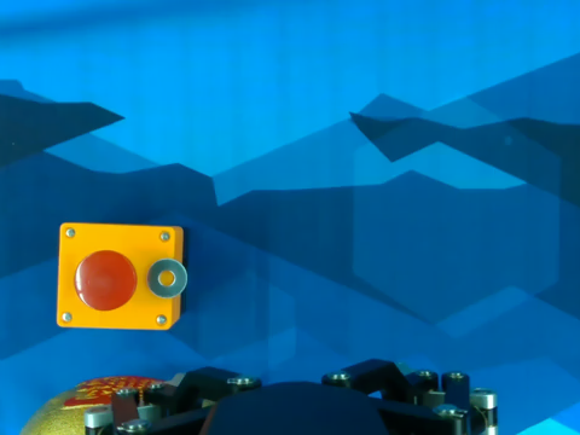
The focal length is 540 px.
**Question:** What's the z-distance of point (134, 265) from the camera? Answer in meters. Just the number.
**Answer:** 0.381

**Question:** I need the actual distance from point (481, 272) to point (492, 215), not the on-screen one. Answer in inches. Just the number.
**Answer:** 1.9

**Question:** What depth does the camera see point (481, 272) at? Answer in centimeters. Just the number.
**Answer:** 44.9

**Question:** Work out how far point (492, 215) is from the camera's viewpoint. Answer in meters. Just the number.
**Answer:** 0.449

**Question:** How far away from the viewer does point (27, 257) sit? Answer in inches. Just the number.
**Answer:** 17.6

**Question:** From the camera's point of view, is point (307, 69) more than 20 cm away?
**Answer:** yes

